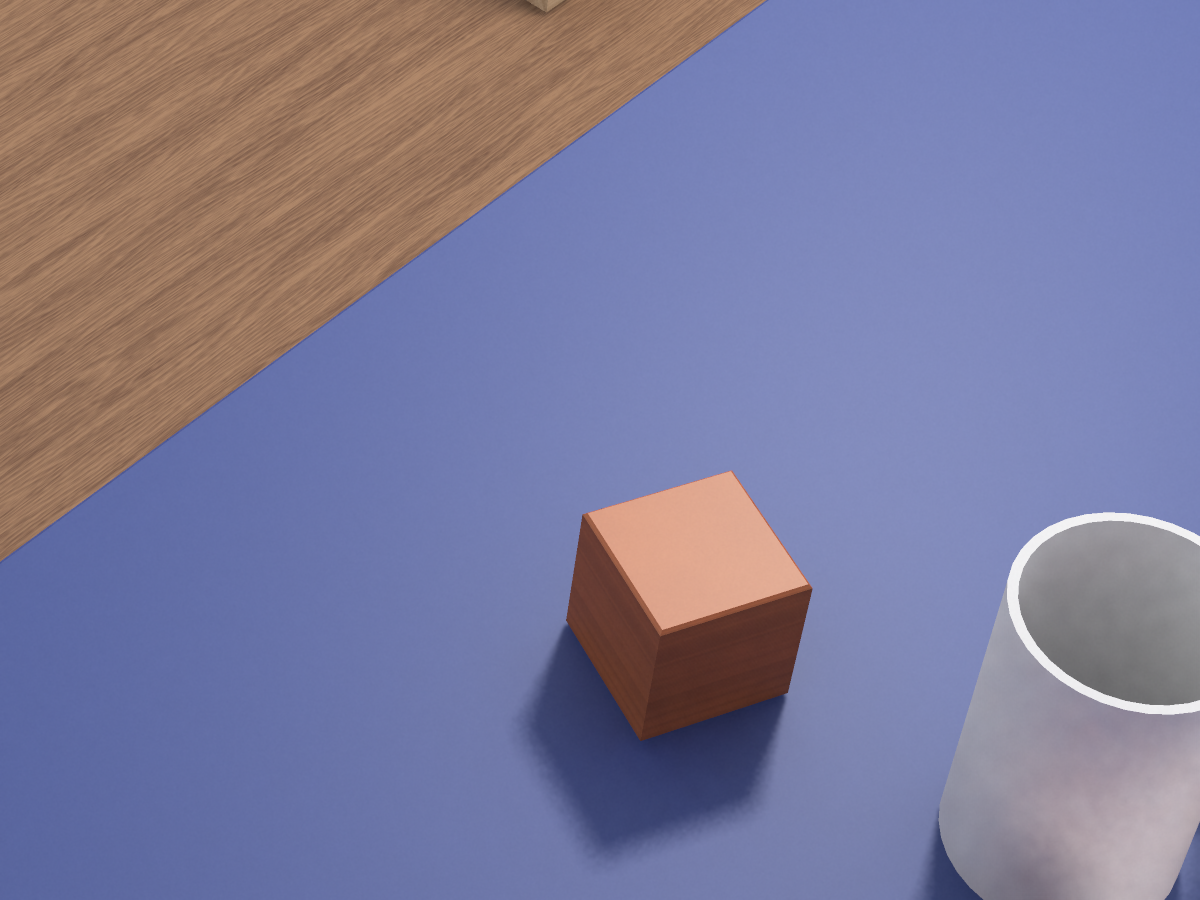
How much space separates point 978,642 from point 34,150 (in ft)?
5.056

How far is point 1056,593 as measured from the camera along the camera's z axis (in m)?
0.878

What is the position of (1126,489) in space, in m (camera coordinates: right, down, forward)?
(0.166, 0.012, 1.006)

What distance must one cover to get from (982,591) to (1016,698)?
134 mm

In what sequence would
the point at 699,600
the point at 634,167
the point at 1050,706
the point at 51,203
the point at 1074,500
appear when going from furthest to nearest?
the point at 51,203 > the point at 634,167 > the point at 1074,500 > the point at 699,600 > the point at 1050,706

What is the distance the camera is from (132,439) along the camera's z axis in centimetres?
218.2

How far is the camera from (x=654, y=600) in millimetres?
887

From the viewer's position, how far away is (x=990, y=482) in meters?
1.002

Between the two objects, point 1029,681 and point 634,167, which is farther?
point 634,167

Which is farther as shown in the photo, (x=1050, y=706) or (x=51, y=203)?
(x=51, y=203)

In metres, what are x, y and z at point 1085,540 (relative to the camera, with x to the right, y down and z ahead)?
(0.131, 0.025, 0.864)

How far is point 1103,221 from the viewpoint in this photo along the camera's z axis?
109.4cm

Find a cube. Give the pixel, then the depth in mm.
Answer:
(687, 604), 888 mm

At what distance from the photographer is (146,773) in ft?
2.913

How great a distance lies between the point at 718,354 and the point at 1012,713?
0.223m

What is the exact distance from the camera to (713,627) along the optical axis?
88.9cm

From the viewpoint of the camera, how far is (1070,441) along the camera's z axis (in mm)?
1018

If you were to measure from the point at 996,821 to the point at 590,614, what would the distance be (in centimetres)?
13.5
